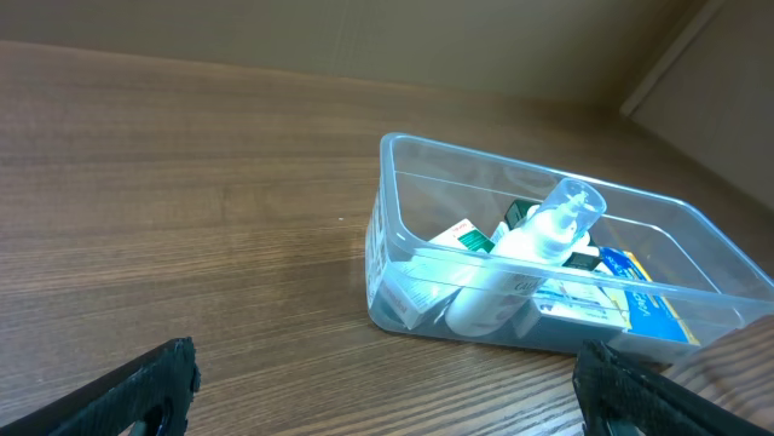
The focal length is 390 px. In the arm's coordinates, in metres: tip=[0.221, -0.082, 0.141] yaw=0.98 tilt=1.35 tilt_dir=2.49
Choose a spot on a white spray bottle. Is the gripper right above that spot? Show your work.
White spray bottle: pixel (520, 253)
Going straight down, the gripper lands: below the picture
Offset right in the picture ≈ 0.110 m
Offset up in the picture ≈ 0.135 m
Picture right, in the arm's axes = (cos(yaw), sin(yaw)) = (cos(0.98), sin(0.98)) = (0.557, 0.830)
Picture up, in the arm's axes = (-sin(yaw), cos(yaw)) = (-0.830, 0.557)
Move = offset right × picture right + offset up × picture up = 0.110 × (0.557, 0.830) + 0.135 × (-0.830, 0.557) = (-0.051, 0.166) m
Target = tip + move = (0.221, -0.082) + (-0.051, 0.166) = (0.170, 0.084) m
Distance to move = √((-0.051)² + 0.166²) = 0.174 m
Lined up (within 0.02 m)? 0.174 ≥ 0.02, so no
